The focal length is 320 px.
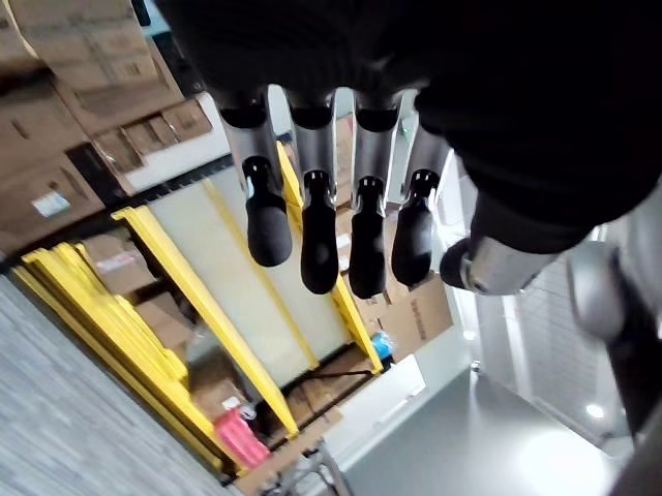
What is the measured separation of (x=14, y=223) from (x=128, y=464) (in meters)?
1.066

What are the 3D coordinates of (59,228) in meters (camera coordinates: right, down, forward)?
(-1.149, -0.156, 1.318)

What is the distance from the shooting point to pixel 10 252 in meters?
1.267

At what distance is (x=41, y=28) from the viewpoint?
0.840 meters

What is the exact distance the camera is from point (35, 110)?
116.2 cm

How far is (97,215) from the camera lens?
134.7 centimetres

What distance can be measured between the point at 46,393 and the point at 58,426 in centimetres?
12.7

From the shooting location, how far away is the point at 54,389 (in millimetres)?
1159

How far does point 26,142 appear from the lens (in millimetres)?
1184

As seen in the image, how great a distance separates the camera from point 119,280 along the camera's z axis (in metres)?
1.362

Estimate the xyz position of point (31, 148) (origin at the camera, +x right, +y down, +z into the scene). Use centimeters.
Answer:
(-115.7, -44.7, 119.7)

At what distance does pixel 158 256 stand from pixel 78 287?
31.3cm

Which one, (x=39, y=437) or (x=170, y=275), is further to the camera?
(x=170, y=275)

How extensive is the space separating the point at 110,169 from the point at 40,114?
27.5 centimetres

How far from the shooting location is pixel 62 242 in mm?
1265

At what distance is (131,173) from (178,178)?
0.185 m

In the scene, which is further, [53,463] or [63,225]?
[63,225]

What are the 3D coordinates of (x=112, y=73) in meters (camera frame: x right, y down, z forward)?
(-0.795, -0.679, 1.122)

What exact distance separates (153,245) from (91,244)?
0.711 feet

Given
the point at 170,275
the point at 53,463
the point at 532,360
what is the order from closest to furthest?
the point at 53,463, the point at 170,275, the point at 532,360

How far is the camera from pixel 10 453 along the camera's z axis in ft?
2.822

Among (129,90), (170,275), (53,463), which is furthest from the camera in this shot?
(170,275)
